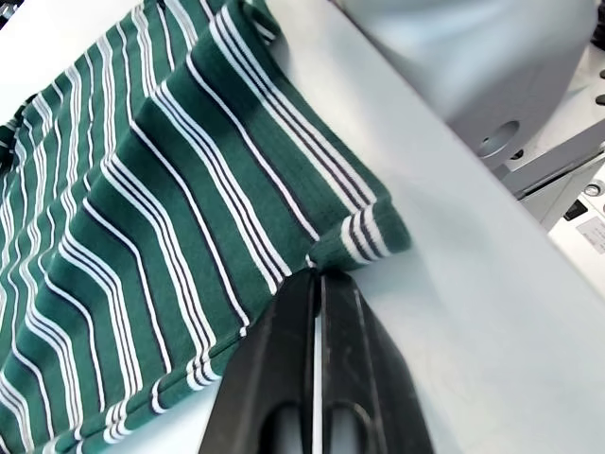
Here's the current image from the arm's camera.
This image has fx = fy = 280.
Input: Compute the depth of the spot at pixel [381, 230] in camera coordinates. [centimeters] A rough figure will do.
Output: That's 9 centimeters.
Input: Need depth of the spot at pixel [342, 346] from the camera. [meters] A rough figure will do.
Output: 0.06 meters, roughly.
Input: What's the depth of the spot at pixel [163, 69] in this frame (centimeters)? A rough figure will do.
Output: Close to 20 centimeters.
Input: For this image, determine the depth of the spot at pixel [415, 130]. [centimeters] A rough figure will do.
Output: 11 centimeters, roughly.
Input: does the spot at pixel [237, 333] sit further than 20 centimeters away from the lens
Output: Nope
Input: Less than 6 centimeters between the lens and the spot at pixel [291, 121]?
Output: Nope
